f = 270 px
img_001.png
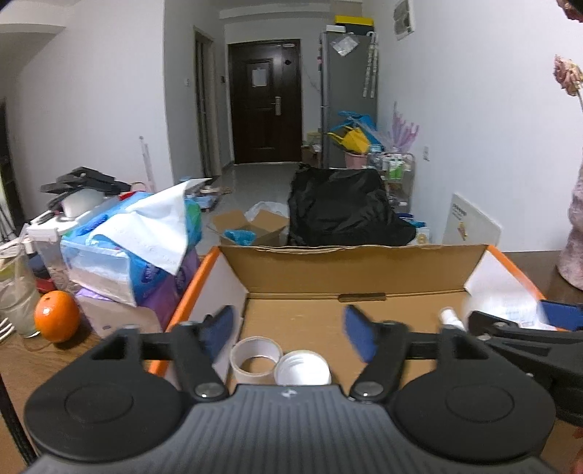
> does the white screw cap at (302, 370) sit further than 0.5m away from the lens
nope
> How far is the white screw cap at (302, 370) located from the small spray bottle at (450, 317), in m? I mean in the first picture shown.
0.159
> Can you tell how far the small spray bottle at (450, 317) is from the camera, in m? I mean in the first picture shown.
0.236
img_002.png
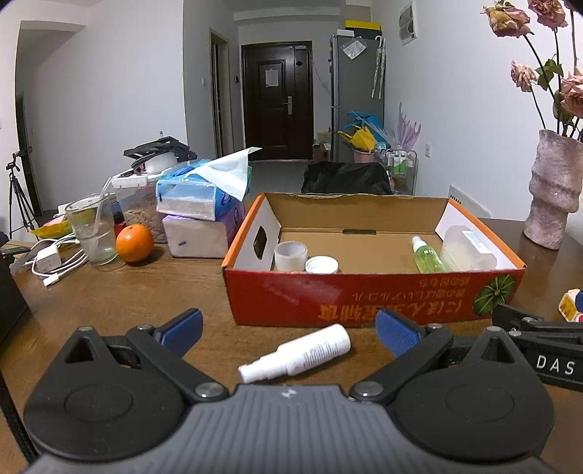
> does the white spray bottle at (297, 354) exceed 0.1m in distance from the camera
yep
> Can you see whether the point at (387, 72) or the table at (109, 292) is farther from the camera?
point at (387, 72)
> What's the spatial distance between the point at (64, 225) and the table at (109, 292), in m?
0.296
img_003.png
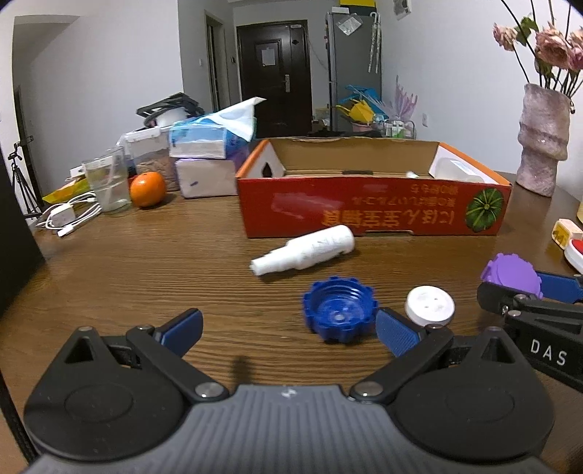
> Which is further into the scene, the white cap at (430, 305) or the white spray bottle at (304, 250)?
white spray bottle
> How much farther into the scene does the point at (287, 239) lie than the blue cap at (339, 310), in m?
0.100
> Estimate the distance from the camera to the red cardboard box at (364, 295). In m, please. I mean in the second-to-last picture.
0.243
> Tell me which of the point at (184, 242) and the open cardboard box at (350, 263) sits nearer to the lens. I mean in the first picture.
point at (184, 242)
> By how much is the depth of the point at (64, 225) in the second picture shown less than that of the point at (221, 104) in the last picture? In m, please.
2.998
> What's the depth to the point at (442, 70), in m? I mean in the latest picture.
1.188
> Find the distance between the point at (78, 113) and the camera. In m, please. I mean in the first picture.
1.964
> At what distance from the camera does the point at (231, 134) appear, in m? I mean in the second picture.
3.688
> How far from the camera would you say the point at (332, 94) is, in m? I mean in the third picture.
2.598
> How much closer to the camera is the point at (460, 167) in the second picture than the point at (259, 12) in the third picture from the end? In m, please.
1.842
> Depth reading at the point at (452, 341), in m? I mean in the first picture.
0.079
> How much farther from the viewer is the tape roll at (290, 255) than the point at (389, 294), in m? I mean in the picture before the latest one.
0.141
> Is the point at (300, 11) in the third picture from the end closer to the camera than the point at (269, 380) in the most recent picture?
nope
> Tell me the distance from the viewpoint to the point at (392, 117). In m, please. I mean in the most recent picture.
1.990
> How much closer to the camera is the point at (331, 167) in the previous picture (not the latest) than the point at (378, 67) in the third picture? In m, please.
0.913
